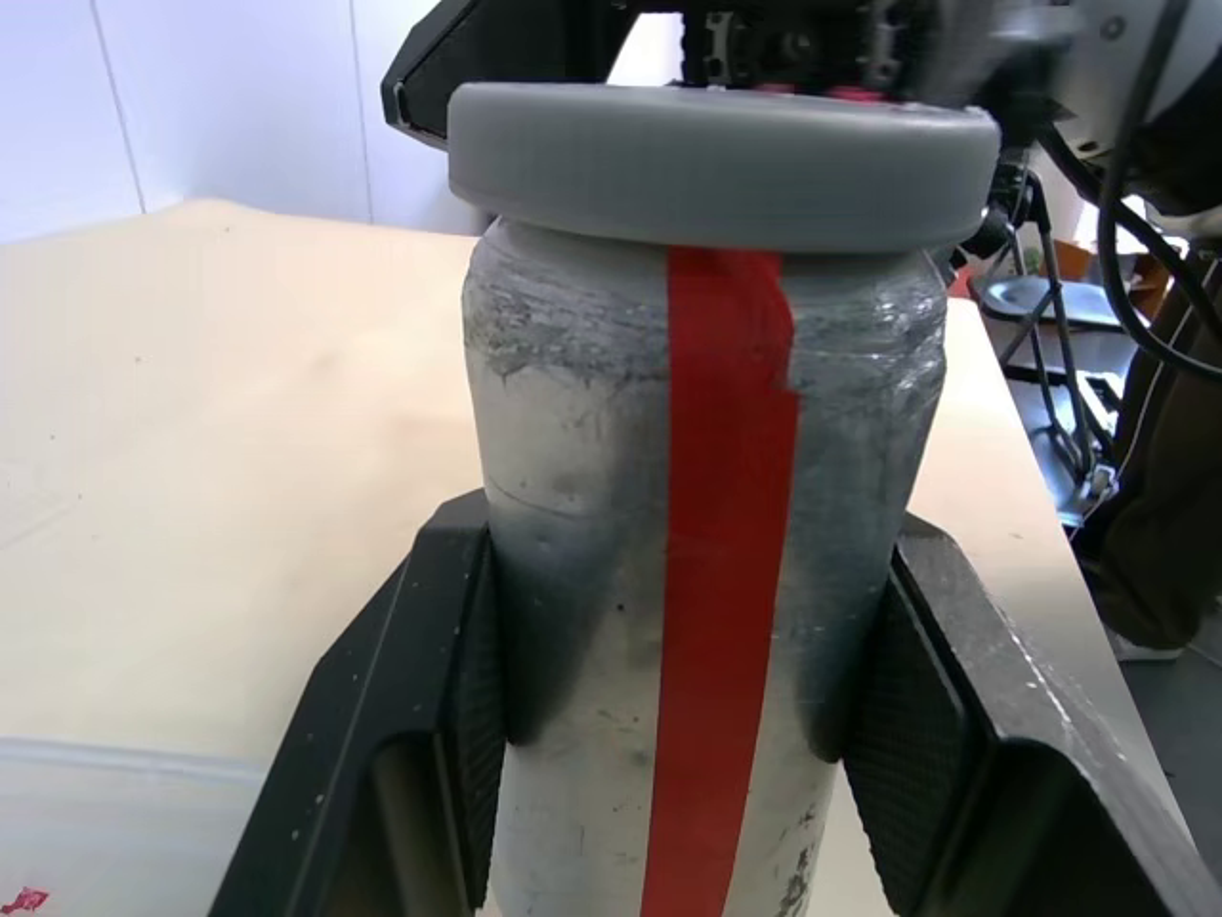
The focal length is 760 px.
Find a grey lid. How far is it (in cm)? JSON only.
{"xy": [673, 167], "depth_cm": 5.7}
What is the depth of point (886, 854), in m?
0.07
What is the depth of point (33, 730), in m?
0.20
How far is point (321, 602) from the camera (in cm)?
25.6
